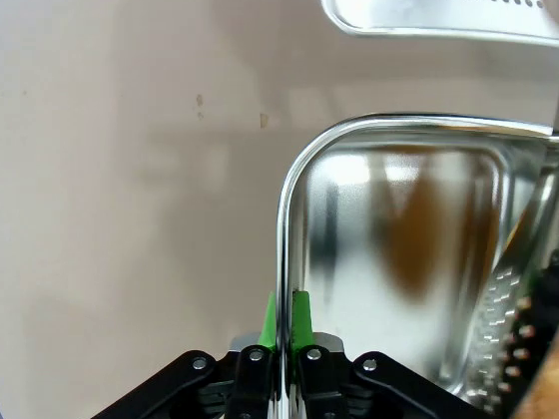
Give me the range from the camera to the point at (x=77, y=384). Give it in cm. 32.8 cm
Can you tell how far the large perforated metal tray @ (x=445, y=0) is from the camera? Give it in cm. 29.3 cm
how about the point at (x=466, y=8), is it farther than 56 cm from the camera no
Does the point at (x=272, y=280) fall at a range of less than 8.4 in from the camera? no
